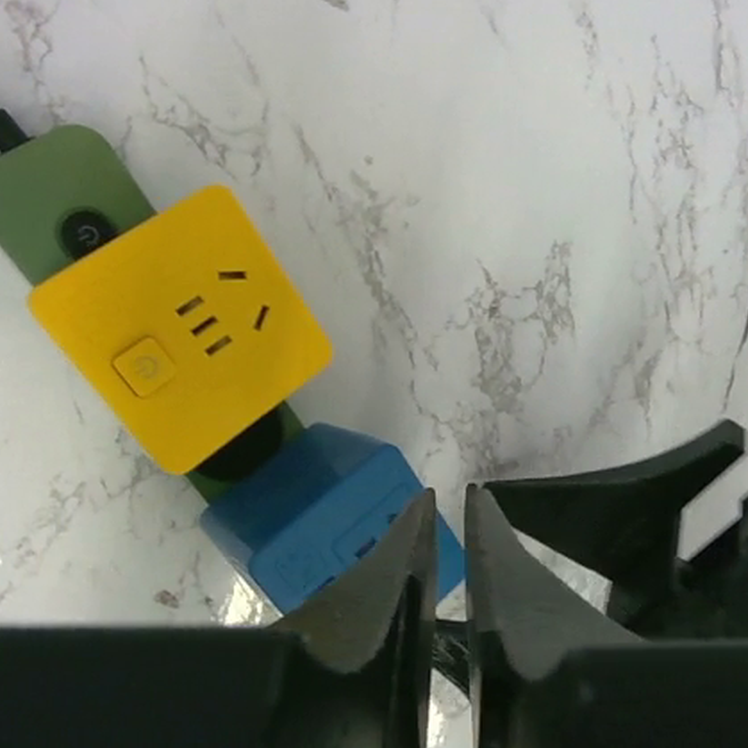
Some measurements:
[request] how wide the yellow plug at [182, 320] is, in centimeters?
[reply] 5.8 cm
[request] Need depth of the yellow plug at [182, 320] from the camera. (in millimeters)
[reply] 184 mm
